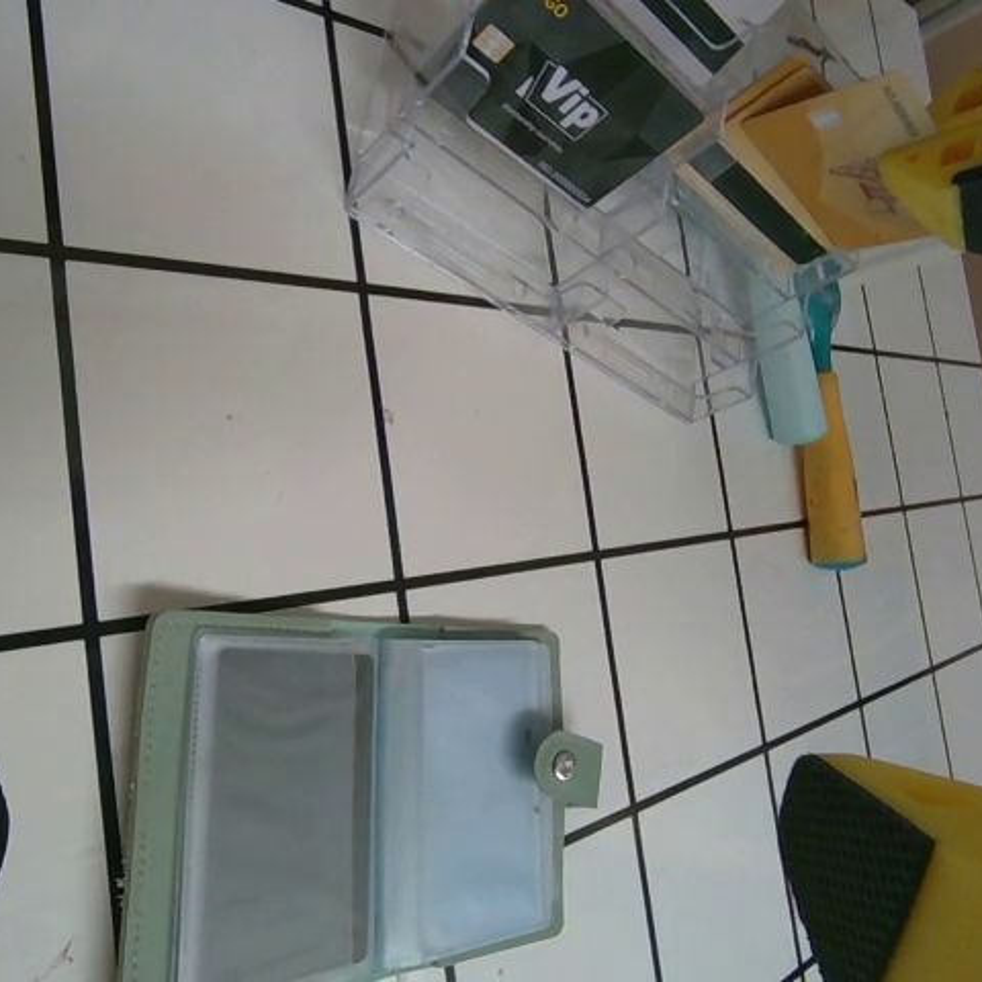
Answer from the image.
Prompt: Find the left/right offset of the card holder located at (354, 800) relative to the tips of the gripper. I need it in cm. Roughly is fine. Digits only. Positive means right.
Response: -1

Prompt: By how much, and which way, is the dark VIP card located at (577, 103) off to the side of the gripper? I need it in cm. Roughly is fine. Digits only. Use signs: + is right.
Response: 6

Prompt: From the camera, how far is the dark VIP card located at (577, 103)? I need it in cm. Roughly is fine. Digits only.
Response: 26

